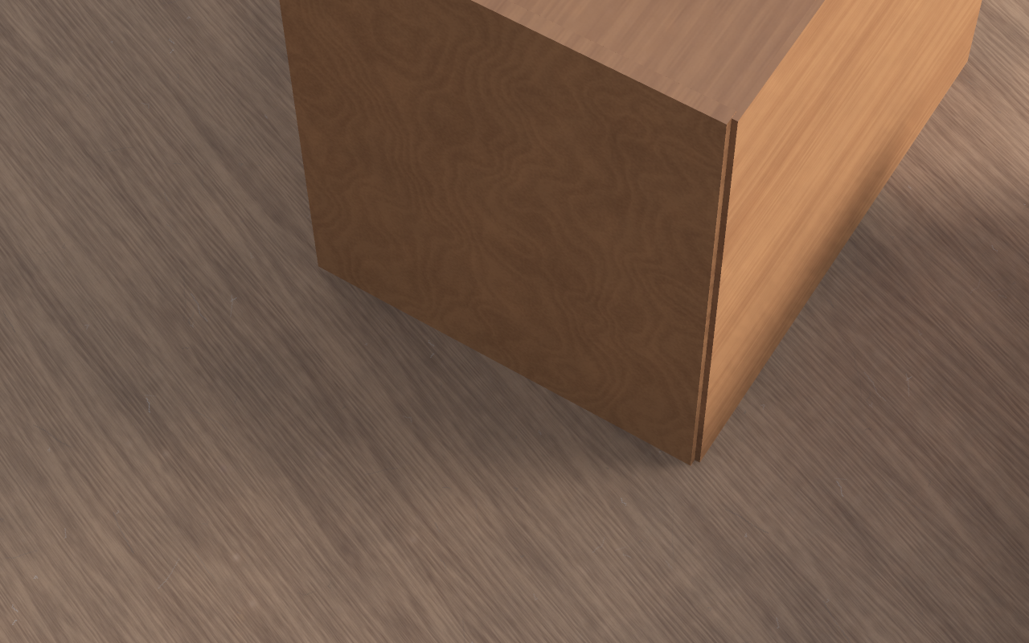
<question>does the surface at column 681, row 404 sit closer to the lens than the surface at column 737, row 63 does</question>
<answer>no</answer>
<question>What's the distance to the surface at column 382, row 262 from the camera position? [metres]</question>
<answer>About 1.46 m from the camera.</answer>
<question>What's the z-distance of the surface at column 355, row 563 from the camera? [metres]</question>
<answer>1.40 m from the camera.</answer>
